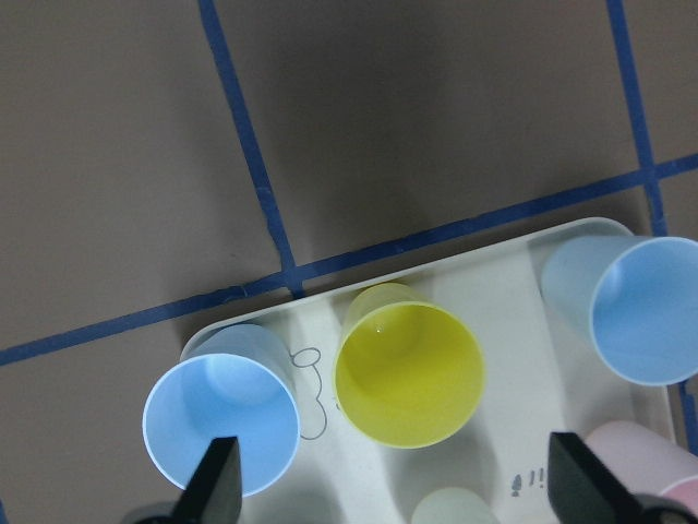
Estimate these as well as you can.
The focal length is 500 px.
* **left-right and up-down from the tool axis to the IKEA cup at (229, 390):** 7.7 centimeters left, 2.1 centimeters down
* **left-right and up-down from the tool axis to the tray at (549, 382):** 10.0 centimeters right, 2.4 centimeters down
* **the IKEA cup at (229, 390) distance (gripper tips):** 13.3 centimeters
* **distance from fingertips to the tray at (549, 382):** 16.3 centimeters
